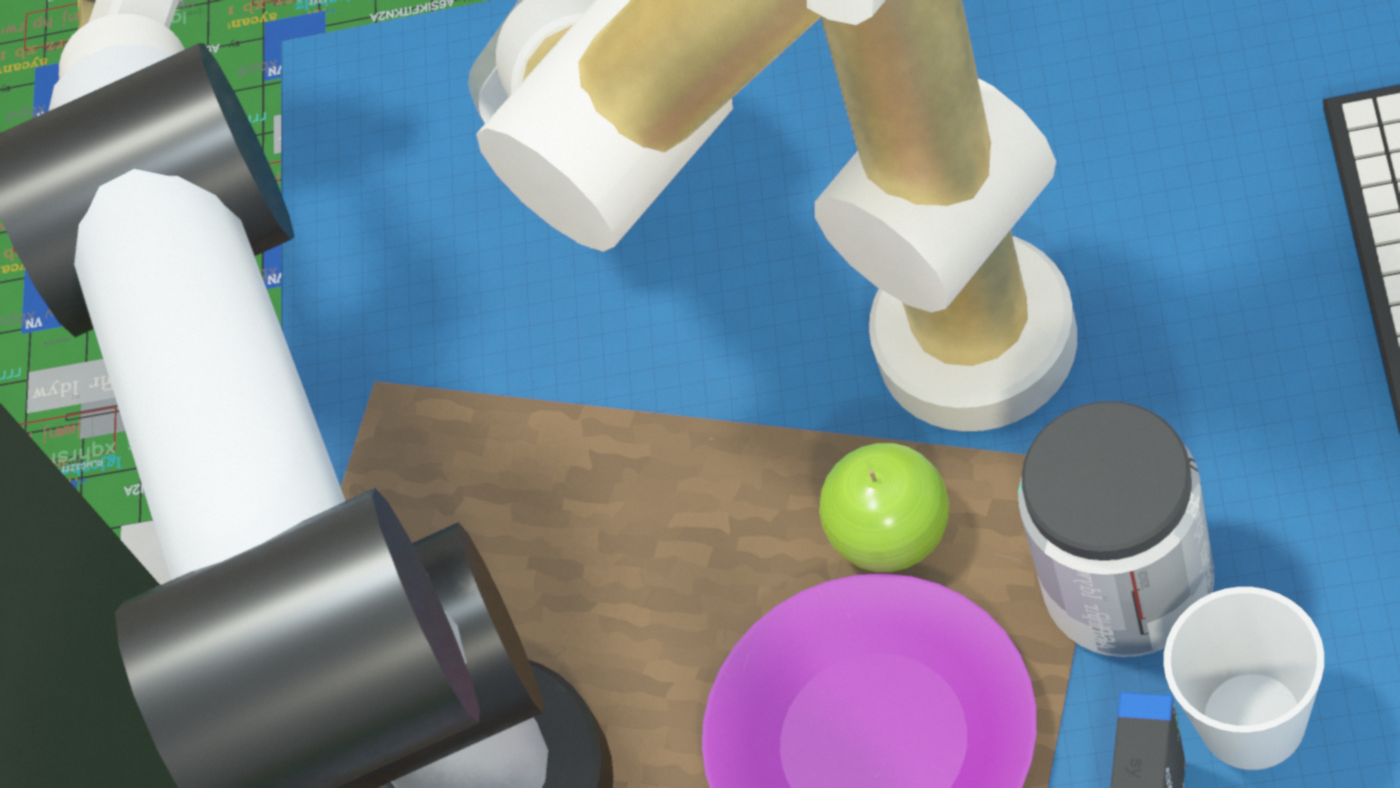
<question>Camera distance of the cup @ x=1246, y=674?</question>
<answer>1.49 metres</answer>
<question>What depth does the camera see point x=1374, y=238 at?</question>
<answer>1.58 metres</answer>
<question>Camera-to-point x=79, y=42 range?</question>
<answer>1.41 metres</answer>
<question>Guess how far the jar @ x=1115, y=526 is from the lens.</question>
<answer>1.41 metres</answer>
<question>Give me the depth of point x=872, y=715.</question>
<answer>1.52 metres</answer>
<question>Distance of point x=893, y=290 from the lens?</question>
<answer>1.50 metres</answer>
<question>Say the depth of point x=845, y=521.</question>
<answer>1.53 metres</answer>
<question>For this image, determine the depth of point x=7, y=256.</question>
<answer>2.84 metres</answer>
